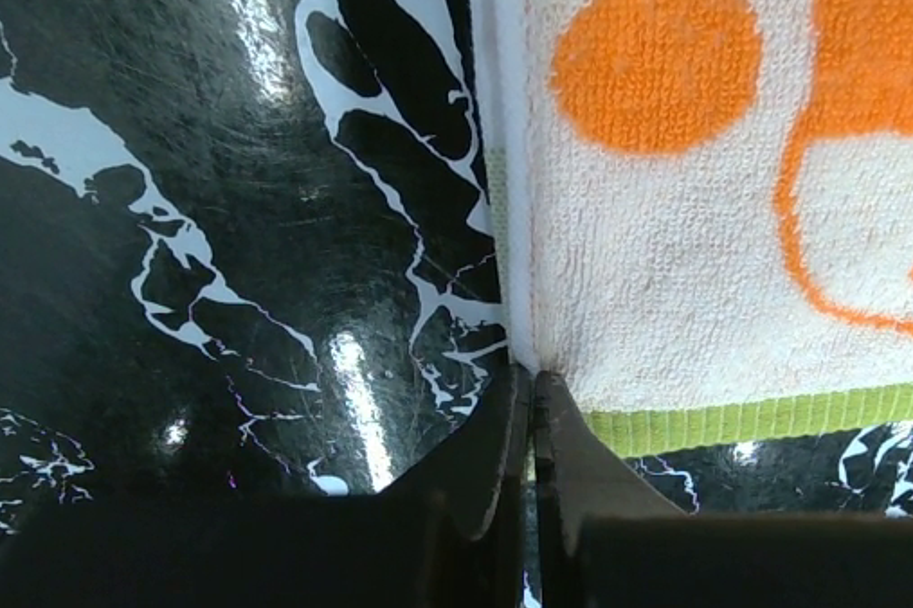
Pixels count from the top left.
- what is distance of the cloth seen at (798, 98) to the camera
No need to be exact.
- Approximately 111 mm.
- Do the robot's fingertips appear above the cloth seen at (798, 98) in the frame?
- No.
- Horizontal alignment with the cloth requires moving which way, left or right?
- Going by the photo, right.
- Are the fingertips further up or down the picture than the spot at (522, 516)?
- The fingertips are further up in the picture.
